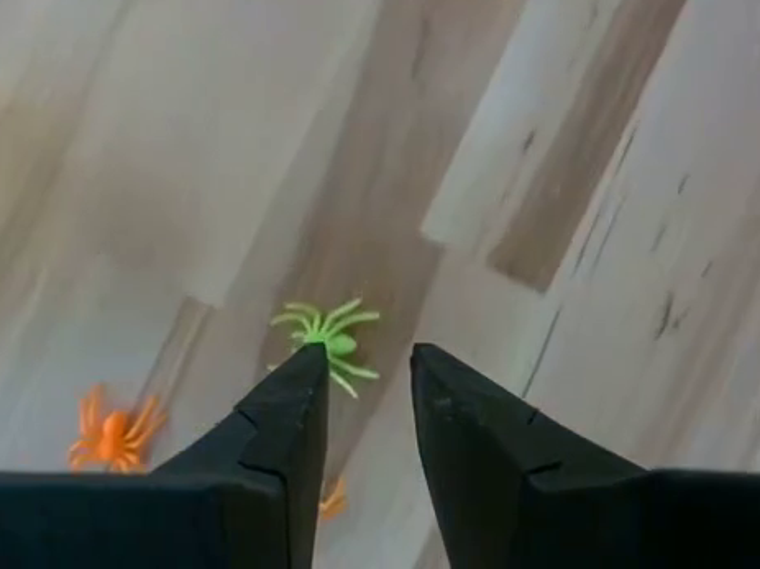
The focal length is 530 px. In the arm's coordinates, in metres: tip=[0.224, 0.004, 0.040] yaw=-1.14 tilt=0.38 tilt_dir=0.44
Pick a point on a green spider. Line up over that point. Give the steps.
Green spider: pixel (325, 328)
Where the gripper would land: (361, 345)
Offset right in the picture ≈ -0.011 m
Offset up in the picture ≈ 0.005 m
Picture right, in the arm's axes = (cos(yaw), sin(yaw)) = (cos(-1.14), sin(-1.14)) = (0.418, -0.909)
Picture up, in the arm's axes = (-sin(yaw), cos(yaw)) = (0.909, 0.418)
Move = offset right × picture right + offset up × picture up = -0.011 × (0.418, -0.909) + 0.005 × (0.909, 0.418) = (0.000, 0.012) m
Goal = tip + move = (0.224, 0.004) + (0.000, 0.012) = (0.224, 0.016) m
Distance to move = √(0.000² + 0.012²) = 0.012 m
Lined up to begin with (within 0.02 m)? 0.012 < 0.02, so yes
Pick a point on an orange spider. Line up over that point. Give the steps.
Orange spider: pixel (110, 443)
Where the gripper would land: (361, 345)
Offset right in the picture ≈ -0.077 m
Offset up in the picture ≈ -0.031 m
Picture right, in the arm's axes = (cos(yaw), sin(yaw)) = (cos(-1.14), sin(-1.14)) = (0.418, -0.909)
Picture up, in the arm's axes = (-sin(yaw), cos(yaw)) = (0.909, 0.418)
Move = offset right × picture right + offset up × picture up = -0.077 × (0.418, -0.909) + (-0.031) × (0.909, 0.418) = (-0.060, 0.057) m
Goal = tip + move = (0.224, 0.004) + (-0.060, 0.057) = (0.164, 0.061) m
Distance to move = √((-0.060)² + 0.057²) = 0.083 m
Lined up to begin with (within 0.02 m)? 0.083 ≥ 0.02, so no
